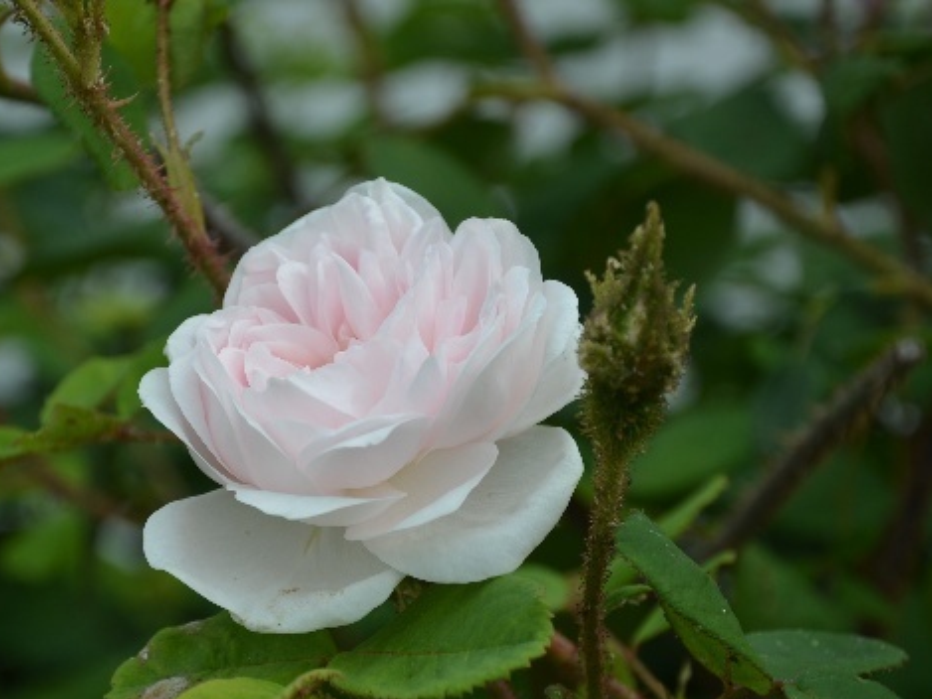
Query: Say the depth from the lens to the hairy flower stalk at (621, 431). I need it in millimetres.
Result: 295 millimetres
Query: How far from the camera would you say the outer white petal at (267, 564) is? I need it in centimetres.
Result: 32.2 centimetres
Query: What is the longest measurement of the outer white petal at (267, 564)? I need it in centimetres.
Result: 3.4 centimetres
